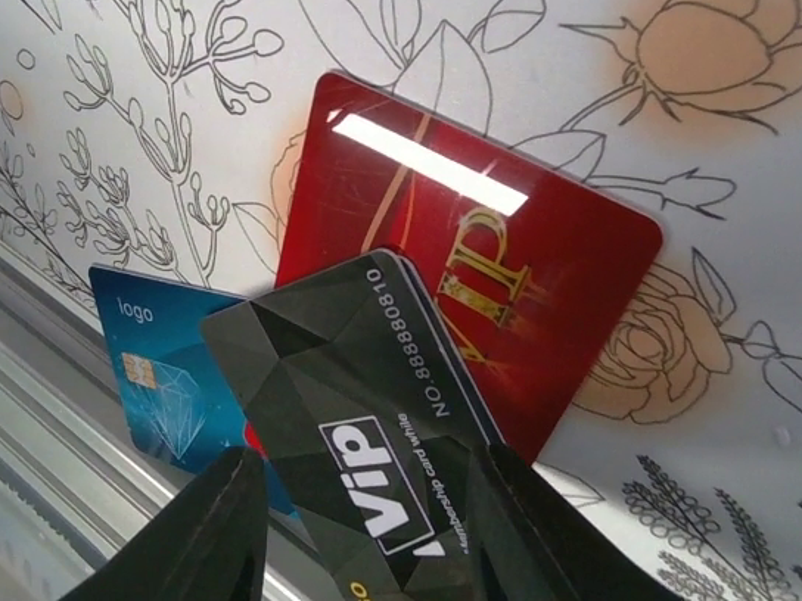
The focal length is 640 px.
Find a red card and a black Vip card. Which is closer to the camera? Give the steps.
Red card: pixel (500, 262), depth: about 9.1 cm
Black Vip card: pixel (354, 380), depth: about 11.2 cm
Comparison: 9.1 < 11.2
Answer: red card
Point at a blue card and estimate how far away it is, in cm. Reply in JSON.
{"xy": [162, 395], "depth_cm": 15.3}
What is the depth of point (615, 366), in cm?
8.8
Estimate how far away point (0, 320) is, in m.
0.189
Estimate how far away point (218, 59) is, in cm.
10.6
